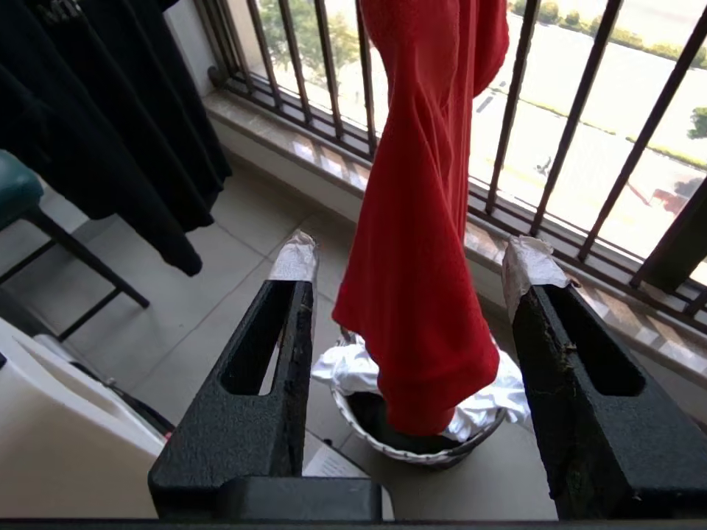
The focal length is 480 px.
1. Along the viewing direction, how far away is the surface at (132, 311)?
1.62 m
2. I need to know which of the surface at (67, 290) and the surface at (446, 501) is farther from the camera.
the surface at (67, 290)
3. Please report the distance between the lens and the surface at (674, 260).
0.97 m
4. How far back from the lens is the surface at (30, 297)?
1.66 m
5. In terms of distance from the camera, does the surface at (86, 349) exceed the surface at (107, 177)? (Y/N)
Y
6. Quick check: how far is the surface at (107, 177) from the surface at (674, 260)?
1.11 m
